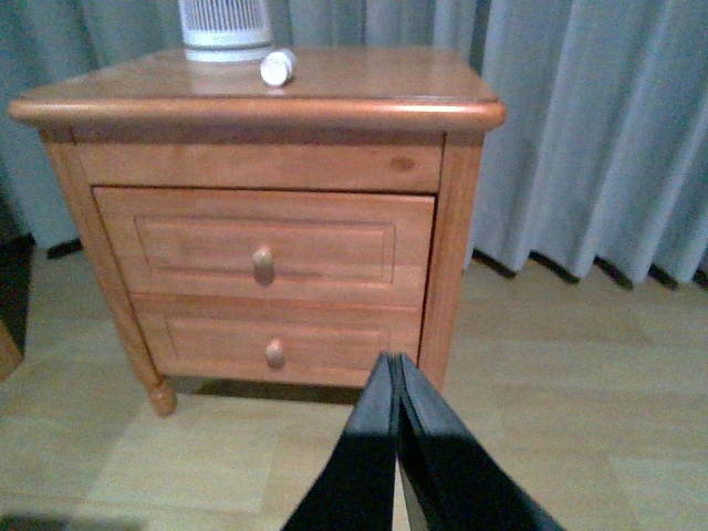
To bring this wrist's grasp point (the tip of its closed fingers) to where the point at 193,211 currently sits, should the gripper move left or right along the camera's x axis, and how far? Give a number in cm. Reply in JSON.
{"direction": "left", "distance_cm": 19.2}

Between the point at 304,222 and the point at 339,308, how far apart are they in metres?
0.124

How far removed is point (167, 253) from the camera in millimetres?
538

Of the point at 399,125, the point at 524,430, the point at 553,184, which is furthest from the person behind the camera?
the point at 553,184

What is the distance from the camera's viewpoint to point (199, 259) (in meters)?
0.538

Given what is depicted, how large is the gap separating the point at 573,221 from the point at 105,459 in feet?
3.311

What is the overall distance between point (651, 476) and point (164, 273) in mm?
752

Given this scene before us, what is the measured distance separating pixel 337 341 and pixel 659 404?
1.955 feet

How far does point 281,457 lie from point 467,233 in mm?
443

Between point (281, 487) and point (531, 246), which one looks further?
point (531, 246)

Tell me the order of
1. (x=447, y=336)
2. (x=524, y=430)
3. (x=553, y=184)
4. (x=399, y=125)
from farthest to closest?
1. (x=553, y=184)
2. (x=524, y=430)
3. (x=447, y=336)
4. (x=399, y=125)

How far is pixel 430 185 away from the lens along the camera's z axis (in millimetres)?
459

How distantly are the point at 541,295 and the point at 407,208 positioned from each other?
67.8 centimetres

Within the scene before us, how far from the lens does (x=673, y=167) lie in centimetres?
84.6

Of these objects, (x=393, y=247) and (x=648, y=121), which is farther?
(x=648, y=121)

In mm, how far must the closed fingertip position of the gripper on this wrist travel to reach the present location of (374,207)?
388

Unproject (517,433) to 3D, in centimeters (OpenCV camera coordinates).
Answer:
(26.3, 26.2, 70.8)

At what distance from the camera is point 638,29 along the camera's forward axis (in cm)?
74.9

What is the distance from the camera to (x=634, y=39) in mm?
761

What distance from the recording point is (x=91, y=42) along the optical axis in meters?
0.901

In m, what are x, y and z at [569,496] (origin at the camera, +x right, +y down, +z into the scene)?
(0.307, 0.322, 0.623)

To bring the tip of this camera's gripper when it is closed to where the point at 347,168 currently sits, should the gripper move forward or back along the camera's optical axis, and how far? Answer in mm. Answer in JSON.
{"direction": "forward", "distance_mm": 355}

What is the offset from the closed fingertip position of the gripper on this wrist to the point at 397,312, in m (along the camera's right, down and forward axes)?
(0.046, 0.030, 0.453)

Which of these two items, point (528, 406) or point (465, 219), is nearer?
point (465, 219)

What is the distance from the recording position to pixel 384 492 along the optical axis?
61 mm

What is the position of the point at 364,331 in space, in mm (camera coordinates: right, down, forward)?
(13, 79, 575)

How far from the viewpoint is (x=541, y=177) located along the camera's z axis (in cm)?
89.9
